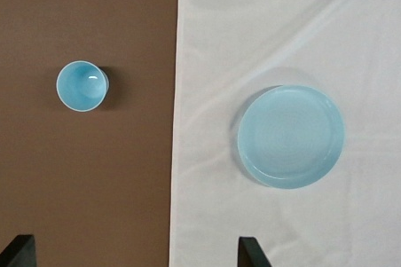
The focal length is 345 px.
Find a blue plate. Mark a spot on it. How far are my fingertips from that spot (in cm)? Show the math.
Where the fingertips would meet: at (136, 256), depth ≈ 16.4 cm
Blue plate: at (290, 137), depth ≈ 60.6 cm
Ahead = object depth - fingertip depth = 60.6 - 16.4 = 44.2 cm
Right of the fingertips ≈ 24.4 cm
Down from the fingertips ≈ -4.3 cm
Distance = √(ahead² + right² + down²) = √(44.2² + 24.4² + (-4.3)²) = 50.7 cm
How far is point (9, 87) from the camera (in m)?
0.609
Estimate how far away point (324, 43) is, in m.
0.582
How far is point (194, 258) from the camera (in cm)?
65.4
